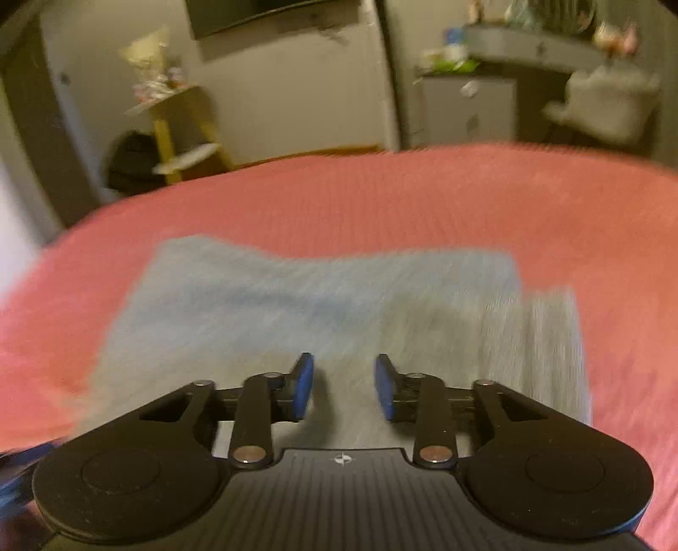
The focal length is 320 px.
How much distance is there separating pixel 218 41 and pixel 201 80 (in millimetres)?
272

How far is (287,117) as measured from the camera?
5.386 ft

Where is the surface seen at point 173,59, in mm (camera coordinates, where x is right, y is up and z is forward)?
(-1045, 1409, 1345)

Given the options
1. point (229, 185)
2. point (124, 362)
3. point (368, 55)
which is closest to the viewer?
point (124, 362)

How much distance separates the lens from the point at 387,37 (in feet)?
3.49

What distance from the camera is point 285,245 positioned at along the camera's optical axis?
321 millimetres

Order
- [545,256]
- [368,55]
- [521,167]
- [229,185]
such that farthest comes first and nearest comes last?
[368,55], [229,185], [521,167], [545,256]

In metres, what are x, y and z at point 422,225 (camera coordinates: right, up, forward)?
(0.079, 0.064, 0.307)

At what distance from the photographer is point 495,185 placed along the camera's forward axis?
343mm

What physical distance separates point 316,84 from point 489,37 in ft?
3.18

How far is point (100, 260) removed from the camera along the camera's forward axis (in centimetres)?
40.0

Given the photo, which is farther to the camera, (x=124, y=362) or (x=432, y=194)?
(x=432, y=194)

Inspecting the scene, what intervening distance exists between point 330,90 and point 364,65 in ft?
0.80

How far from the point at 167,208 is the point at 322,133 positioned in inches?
57.84

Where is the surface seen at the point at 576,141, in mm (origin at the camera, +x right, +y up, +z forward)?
(1051, 662, 1022)

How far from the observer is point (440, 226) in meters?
0.30

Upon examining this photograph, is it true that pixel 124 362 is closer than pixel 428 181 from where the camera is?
Yes

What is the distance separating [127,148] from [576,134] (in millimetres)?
2415

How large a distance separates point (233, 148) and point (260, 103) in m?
0.36

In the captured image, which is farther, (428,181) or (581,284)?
(428,181)

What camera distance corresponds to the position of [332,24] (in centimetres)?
123.4

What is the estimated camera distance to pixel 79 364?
0.810 feet

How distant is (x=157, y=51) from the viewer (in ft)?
3.67
